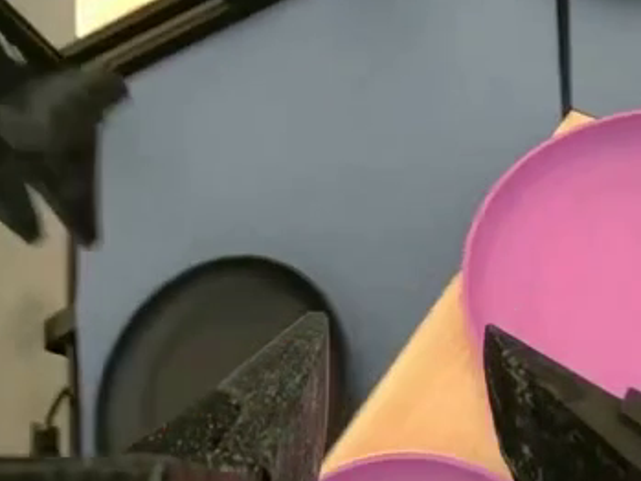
Right now, the black plate at (230,302) is 35 cm from the gripper tips.
